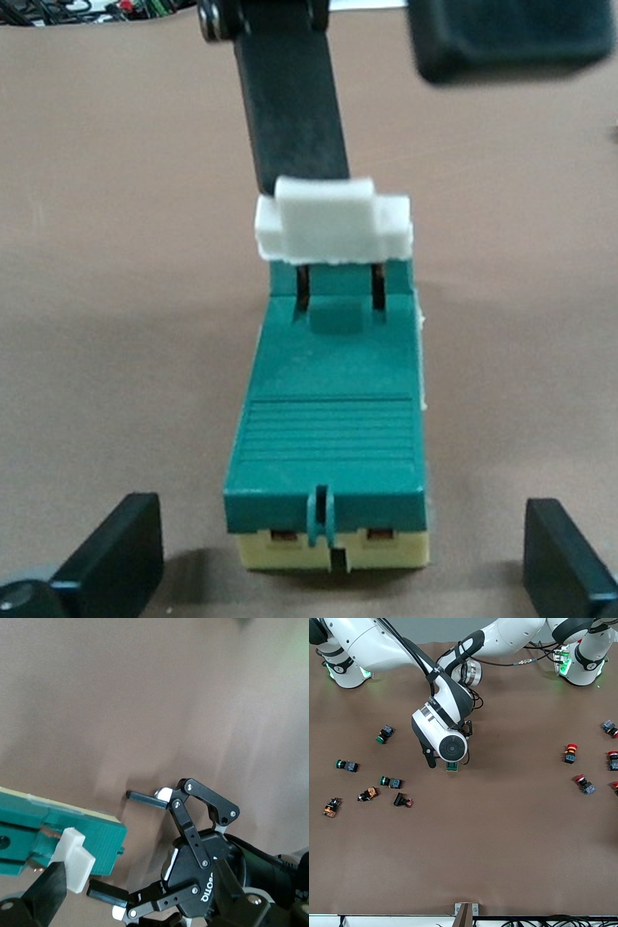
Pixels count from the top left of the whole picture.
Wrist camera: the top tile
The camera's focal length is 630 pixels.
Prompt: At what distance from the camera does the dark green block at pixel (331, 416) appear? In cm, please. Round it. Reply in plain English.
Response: Relative to the camera, the dark green block at pixel (331, 416) sits at a depth of 15cm.

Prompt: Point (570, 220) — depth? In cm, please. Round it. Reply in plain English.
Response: Point (570, 220) sits 27cm from the camera.

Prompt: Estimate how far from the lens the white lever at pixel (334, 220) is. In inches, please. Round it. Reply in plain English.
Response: The white lever at pixel (334, 220) sits 7in from the camera.

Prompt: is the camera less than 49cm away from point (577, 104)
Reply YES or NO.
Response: YES

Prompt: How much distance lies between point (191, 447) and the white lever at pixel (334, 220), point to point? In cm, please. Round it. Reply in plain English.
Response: Measured point to point, point (191, 447) and the white lever at pixel (334, 220) are 8cm apart.

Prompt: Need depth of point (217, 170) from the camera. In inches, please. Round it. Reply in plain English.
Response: The distance between the lens and point (217, 170) is 14in.

